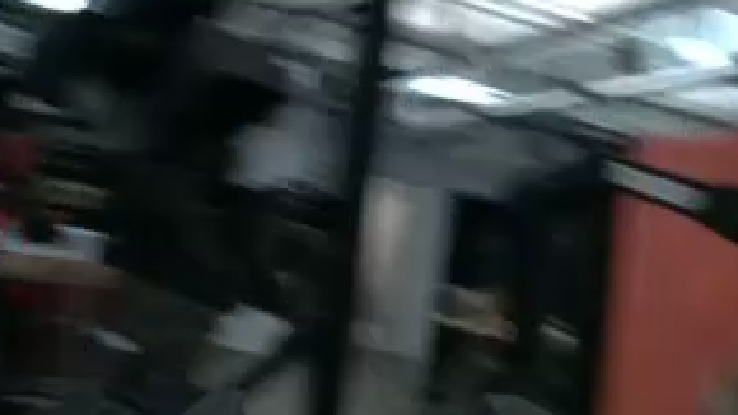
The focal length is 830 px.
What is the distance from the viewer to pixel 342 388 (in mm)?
816

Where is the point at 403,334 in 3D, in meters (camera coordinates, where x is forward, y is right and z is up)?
(5.310, 0.207, -0.826)

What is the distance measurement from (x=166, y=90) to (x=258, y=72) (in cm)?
5.0

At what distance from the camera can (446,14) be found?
200.39 inches

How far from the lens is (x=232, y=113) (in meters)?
0.421

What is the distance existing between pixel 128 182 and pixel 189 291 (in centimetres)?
5.8

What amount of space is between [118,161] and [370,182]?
45.9 cm

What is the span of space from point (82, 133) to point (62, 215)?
40 mm

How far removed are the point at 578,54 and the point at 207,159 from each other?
517.5 centimetres

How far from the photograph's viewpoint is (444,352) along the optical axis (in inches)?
209.84

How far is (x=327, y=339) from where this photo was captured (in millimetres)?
811

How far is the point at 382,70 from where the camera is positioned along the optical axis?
0.821m

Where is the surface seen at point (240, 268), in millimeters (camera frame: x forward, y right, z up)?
(394, -63, -30)

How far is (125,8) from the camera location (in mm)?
438

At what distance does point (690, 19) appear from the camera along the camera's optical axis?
4655mm

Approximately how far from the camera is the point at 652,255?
2735 mm

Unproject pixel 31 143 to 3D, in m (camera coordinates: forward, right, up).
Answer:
(0.363, -0.153, 0.029)
